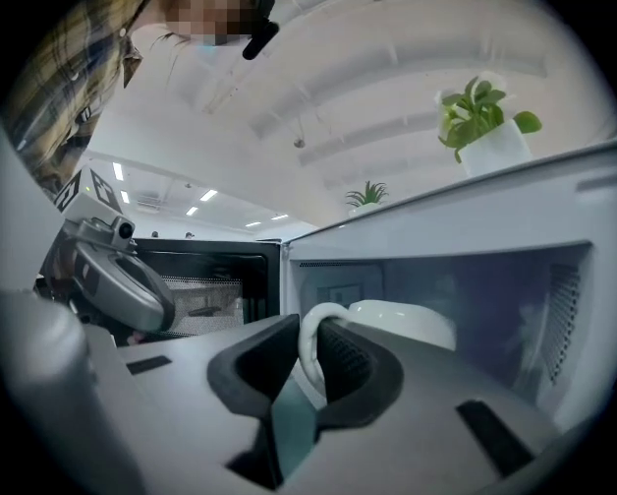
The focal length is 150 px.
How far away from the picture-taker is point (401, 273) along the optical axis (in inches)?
12.09

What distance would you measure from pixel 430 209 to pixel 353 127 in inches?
140.52

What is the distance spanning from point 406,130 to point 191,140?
13.525 ft

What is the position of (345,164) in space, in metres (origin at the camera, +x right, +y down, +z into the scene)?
(0.971, -2.187, 3.541)

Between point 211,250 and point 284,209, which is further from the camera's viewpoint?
point 284,209

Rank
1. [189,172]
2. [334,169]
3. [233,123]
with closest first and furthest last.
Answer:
[189,172] → [233,123] → [334,169]

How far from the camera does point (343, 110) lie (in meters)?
2.112

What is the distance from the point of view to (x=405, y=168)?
326.0 cm

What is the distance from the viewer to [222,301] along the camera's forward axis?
0.230m

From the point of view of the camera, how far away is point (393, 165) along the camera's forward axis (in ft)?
10.768

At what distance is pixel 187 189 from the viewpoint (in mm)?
3236

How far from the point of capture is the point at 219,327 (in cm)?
22.4

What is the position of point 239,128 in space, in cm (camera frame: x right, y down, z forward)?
(-138.7, -235.0, 230.1)

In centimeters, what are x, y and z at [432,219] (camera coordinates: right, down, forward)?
(6.4, -1.4, 6.2)

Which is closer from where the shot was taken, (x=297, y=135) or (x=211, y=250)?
(x=211, y=250)

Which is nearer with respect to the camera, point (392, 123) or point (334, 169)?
point (392, 123)

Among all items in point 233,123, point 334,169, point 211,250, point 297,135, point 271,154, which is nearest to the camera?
point 211,250

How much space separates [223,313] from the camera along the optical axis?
0.751 ft

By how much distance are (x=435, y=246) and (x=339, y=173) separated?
4.401 metres

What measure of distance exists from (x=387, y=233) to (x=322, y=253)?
0.261 feet

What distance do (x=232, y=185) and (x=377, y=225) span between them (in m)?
3.057

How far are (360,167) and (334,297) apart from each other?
419.0cm

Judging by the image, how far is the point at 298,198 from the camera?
391.9cm
